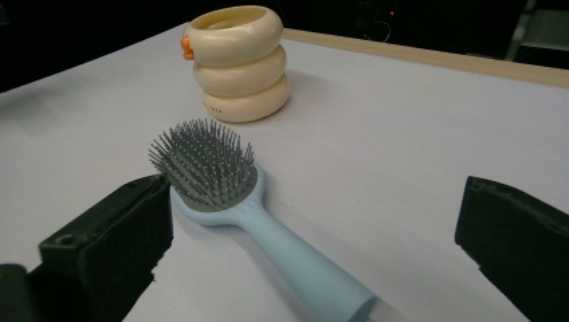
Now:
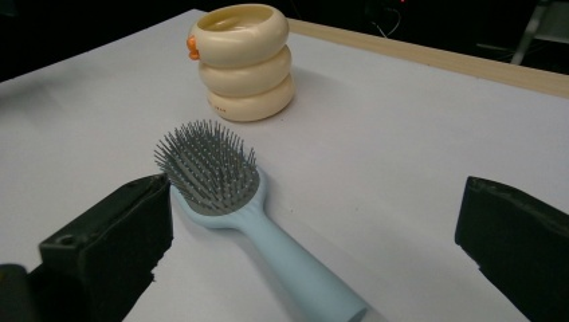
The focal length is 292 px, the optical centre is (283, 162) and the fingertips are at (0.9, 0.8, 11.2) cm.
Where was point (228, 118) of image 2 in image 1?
[224, 119]
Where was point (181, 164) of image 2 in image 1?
[176, 160]
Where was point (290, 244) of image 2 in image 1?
[292, 237]
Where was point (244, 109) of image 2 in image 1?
[240, 109]
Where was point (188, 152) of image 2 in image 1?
[183, 148]
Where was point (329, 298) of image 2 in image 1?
[335, 289]
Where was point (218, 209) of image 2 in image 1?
[215, 205]
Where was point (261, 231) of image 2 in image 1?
[261, 226]
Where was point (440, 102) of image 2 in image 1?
[437, 98]
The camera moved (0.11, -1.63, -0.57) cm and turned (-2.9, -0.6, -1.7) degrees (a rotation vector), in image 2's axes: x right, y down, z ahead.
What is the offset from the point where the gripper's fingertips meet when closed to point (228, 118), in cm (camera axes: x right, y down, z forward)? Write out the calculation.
In image 1: (224, 119)
Lens distortion: small
Without the rotation = (224, 119) rotated by (2.9, 0.6, 1.7) degrees = (228, 102)
Shift in y = 102 - 118 = -16 px
Pixels from centre = 102 - 162 = -60 px
Depth = (focal length * move down - pixels from centre * move ahead) / shift = (292 * (-1.63) - (-60) * (-0.57)) / (-16) = (-475.96 - 34.2) / (-16) = -510.16 / (-16) = 31.9 cm
Right of the camera = (x - centre x) * depth / focal length = (228 - 283) * 31.9 / 292 = -6.0 cm
Down from the camera = (y - centre y) * depth / focal length = (118 - 162) * 31.9 / 292 = -4.8 cm
From the fingertips = (right, down, depth) - fingertips = (-6.0, -4.8, 31.9) - (0.9, 0.8, 11.2) = (-6.9, -5.6, 20.7) cm
Is that point where the fingertips would close? no
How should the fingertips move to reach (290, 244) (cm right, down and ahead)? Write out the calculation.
In image 1: (292, 237)
Lens distortion: small
Without the rotation = (292, 237) rotated by (2.9, 0.6, 1.7) degrees = (293, 222)
Shift in y = 222 - 244 = -22 px
Pixels from centre = 222 - 162 = 60 px
Depth = (focal length * move down - pixels from centre * move ahead) / shift = (292 * (-1.63) - 60 * (-0.57)) / (-22) = (-475.96 - (-34.2)) / (-22) = -441.76 / (-22) = 20.1 cm
Right of the camera = (x - centre x) * depth / focal length = (290 - 283) * 20.1 / 292 = 0.5 cm
Down from the camera = (y - centre y) * depth / focal length = (244 - 162) * 20.1 / 292 = 5.6 cm
From the fingertips = (right, down, depth) - fingertips = (0.5, 5.6, 20.1) - (0.9, 0.8, 11.2) = (-0.4, 4.8, 8.9) cm
Is that point where the fingertips would close? no
